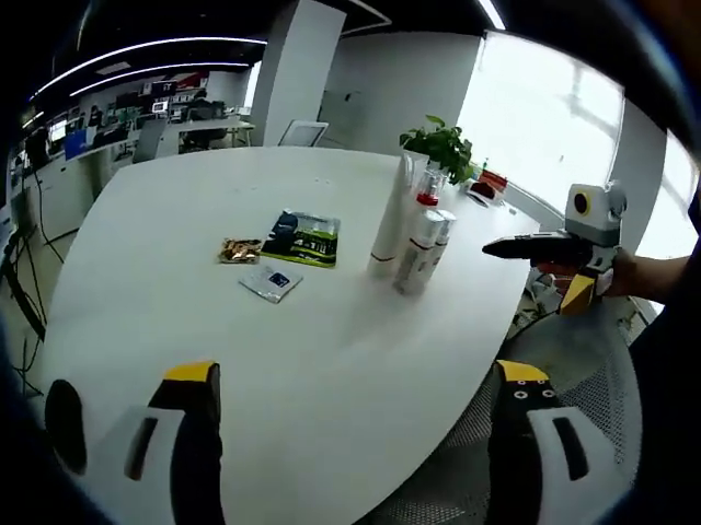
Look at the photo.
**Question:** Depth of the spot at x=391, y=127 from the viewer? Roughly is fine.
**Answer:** Looks like 9 ft.

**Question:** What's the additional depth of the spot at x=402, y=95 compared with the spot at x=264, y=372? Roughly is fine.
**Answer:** The gap is 7 ft.

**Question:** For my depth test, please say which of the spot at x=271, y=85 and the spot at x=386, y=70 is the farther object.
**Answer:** That's the spot at x=386, y=70.

